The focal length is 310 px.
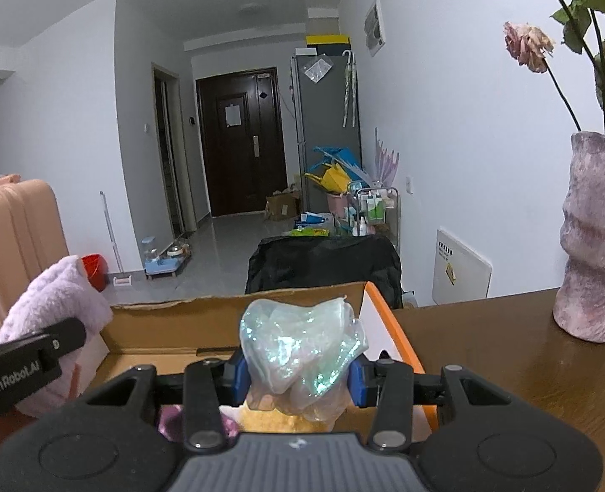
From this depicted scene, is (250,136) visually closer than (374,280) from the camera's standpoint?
No

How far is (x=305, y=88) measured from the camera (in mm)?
2535

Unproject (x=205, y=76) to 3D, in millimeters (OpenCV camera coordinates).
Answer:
(-1409, -2531, 3973)

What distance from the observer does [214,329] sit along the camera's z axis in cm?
31.9

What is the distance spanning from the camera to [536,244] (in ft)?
2.085

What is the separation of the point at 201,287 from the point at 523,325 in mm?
2290

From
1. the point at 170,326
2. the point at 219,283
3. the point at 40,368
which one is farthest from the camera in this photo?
the point at 219,283

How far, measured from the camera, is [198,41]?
11.638 ft

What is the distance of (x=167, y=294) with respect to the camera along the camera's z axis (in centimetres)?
225.5

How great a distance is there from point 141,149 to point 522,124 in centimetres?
293.7

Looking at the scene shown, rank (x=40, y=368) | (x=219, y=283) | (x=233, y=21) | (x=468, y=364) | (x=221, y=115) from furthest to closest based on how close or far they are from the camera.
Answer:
(x=221, y=115) → (x=233, y=21) → (x=219, y=283) → (x=468, y=364) → (x=40, y=368)

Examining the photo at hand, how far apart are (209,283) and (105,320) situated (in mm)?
2300

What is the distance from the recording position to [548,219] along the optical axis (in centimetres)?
57.8

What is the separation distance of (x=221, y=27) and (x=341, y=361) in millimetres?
4532

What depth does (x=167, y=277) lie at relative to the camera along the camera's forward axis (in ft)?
8.468

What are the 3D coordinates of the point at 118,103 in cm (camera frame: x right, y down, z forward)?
(-152.9, -123.8, 210.7)

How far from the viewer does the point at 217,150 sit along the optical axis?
438.4 centimetres

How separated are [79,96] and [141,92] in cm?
66.8

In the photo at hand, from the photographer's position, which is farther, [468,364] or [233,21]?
[233,21]

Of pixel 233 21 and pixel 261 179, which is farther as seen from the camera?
pixel 261 179

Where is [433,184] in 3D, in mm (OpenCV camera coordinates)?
(580, -281, 1291)

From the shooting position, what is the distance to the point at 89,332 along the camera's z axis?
164mm

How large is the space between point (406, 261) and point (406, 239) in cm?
13.2
